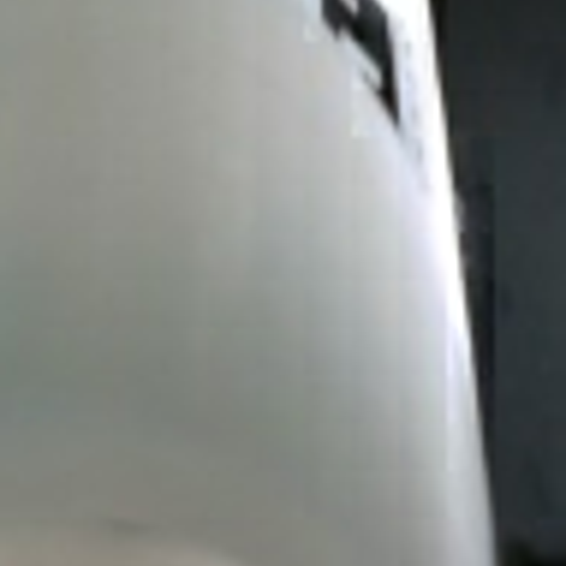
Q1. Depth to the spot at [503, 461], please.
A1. approximately 27.6 centimeters

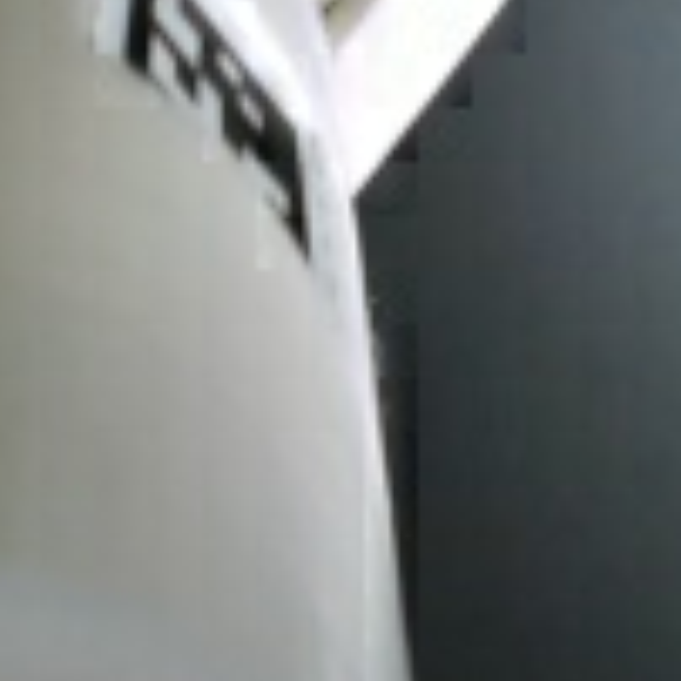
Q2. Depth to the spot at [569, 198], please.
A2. approximately 31.0 centimeters

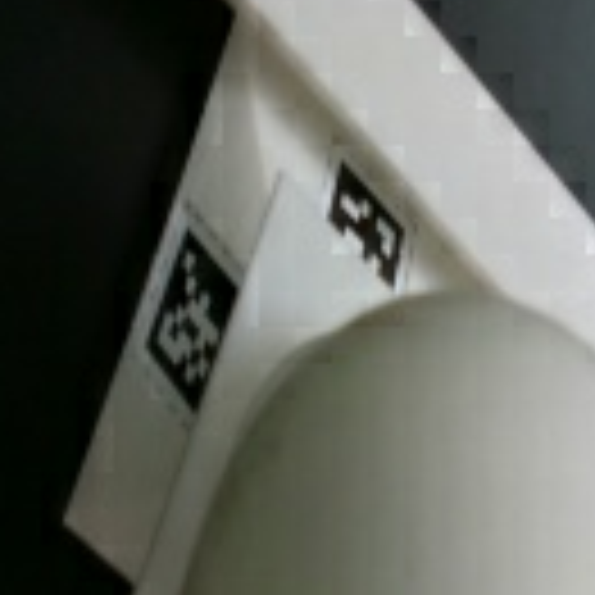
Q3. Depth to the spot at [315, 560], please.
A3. approximately 6.8 centimeters

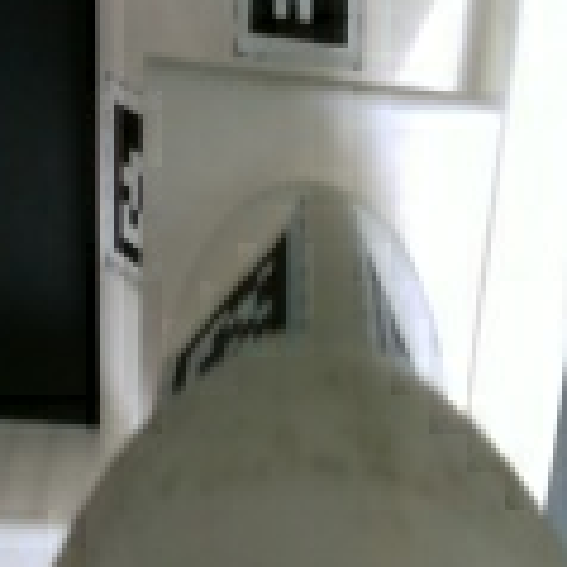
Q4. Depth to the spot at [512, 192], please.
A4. approximately 16.3 centimeters

